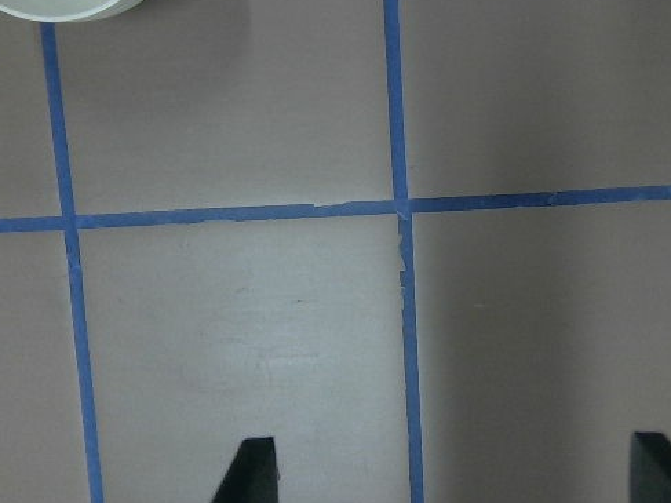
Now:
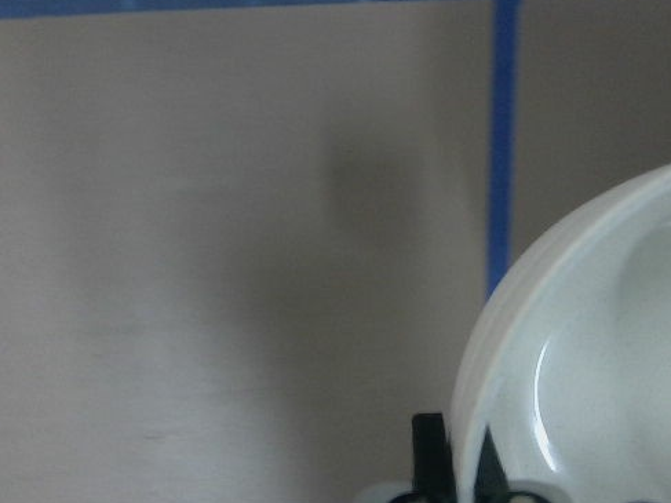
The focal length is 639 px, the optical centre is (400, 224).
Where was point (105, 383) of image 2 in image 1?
[190, 96]
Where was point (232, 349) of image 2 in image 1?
[262, 77]
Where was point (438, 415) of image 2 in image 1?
on the gripper
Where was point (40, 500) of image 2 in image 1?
[149, 170]
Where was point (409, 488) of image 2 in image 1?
on the gripper
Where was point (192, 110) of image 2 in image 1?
out of view
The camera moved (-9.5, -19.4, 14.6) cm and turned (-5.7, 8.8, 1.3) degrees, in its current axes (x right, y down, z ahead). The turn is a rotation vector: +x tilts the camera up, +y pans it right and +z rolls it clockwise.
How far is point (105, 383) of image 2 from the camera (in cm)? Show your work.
Match in image 1: (190, 96)
Lens distortion: small
Without the rotation = (190, 96) rotated by (5.7, -8.8, -1.3) degrees = (63, 24)
Disparity in y = 24 - 383 = -359 px
Pixels from centre = 24 - 224 = -200 px
Depth = (focal length * move down - pixels from centre * move ahead) / disparity = (639 * (-19.4) - (-200) * 14.6) / (-359) = (-12396.6 - (-2920)) / (-359) = -9476.6 / (-359) = 26.4 cm
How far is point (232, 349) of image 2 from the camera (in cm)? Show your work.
Match in image 1: (262, 77)
Lens distortion: small
Without the rotation = (262, 77) rotated by (5.7, -8.8, -1.3) degrees = (145, 4)
Disparity in y = 4 - 349 = -345 px
Pixels from centre = 4 - 224 = -220 px
Depth = (focal length * move down - pixels from centre * move ahead) / disparity = (639 * (-19.4) - (-220) * 14.6) / (-345) = (-12396.6 - (-3212)) / (-345) = -9184.6 / (-345) = 26.6 cm
